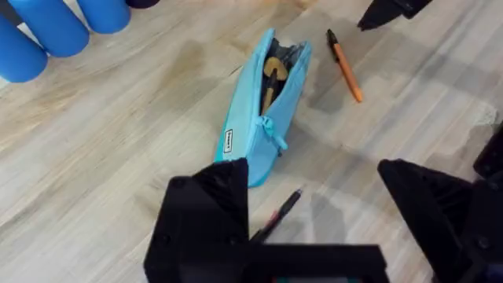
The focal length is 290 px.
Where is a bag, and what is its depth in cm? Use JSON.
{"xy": [255, 125], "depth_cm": 34.3}
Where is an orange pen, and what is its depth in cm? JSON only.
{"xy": [335, 48], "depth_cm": 49.7}
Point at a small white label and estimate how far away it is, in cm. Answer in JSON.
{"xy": [228, 142], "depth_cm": 38.7}
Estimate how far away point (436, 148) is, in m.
0.456
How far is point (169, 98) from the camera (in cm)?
45.5
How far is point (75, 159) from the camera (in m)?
0.414
